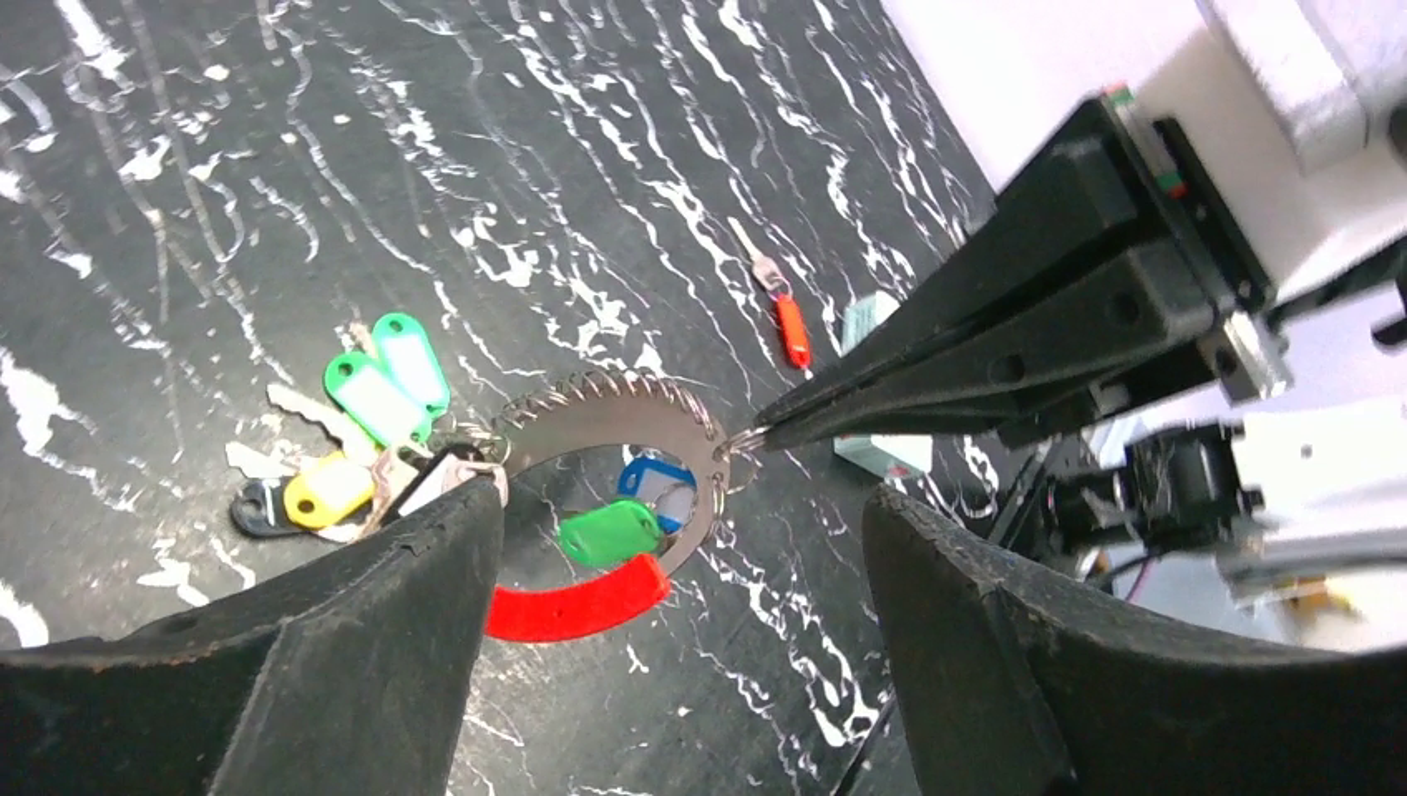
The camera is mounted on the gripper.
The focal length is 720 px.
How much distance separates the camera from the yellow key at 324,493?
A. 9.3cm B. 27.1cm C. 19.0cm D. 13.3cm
B.
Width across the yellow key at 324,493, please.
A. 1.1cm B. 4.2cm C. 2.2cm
C.
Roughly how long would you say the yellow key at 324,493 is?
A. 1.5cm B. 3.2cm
B.
